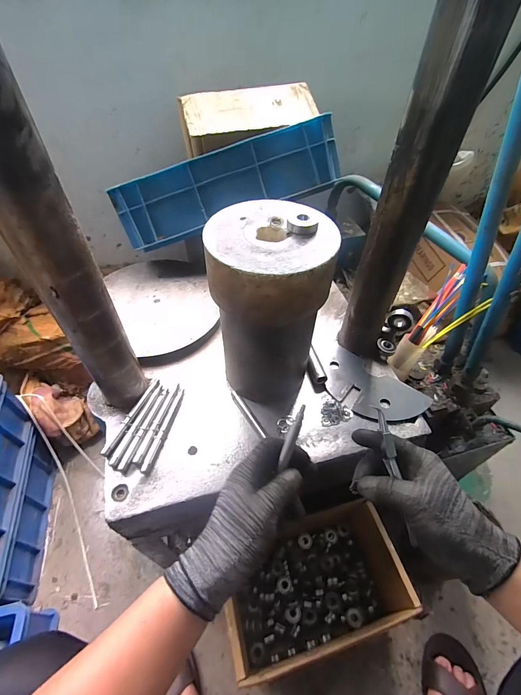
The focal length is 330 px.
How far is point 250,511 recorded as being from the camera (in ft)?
0.980

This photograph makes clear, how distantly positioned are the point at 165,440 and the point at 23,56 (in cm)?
74.7

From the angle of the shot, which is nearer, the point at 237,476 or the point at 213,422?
the point at 237,476

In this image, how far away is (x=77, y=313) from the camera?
0.358 m

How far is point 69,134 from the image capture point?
2.375 ft

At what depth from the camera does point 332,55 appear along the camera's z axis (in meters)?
0.835

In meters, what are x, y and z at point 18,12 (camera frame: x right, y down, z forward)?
(-0.418, -0.578, 0.569)

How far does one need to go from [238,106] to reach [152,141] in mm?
305

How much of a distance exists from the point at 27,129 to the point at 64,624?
2.932ft

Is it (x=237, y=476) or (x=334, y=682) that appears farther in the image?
(x=334, y=682)

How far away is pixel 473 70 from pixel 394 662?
3.105 ft

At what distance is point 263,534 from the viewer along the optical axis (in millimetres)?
292

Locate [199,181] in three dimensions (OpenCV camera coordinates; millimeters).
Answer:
(-114, -312, 616)

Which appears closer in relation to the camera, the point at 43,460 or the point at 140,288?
the point at 140,288

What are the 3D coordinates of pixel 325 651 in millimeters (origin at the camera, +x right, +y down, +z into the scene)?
(102, 478, 518)

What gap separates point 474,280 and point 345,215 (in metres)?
0.525

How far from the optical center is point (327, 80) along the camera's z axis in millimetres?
877

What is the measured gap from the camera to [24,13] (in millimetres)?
574

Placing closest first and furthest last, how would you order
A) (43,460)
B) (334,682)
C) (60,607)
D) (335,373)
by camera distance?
(335,373) < (334,682) < (60,607) < (43,460)

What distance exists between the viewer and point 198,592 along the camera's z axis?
274 mm

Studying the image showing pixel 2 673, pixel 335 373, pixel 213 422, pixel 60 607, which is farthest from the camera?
pixel 60 607

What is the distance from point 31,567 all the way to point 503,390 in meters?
1.394

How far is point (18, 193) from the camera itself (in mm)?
265
